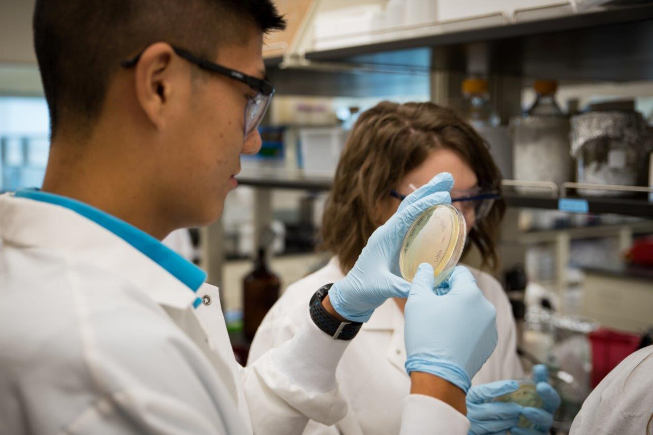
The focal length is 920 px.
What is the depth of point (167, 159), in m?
0.976
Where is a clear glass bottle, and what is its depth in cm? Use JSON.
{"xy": [542, 141], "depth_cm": 149.4}
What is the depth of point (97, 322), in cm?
89.3
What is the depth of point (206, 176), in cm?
99.7
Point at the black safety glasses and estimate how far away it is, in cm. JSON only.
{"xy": [252, 82], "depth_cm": 101.2}
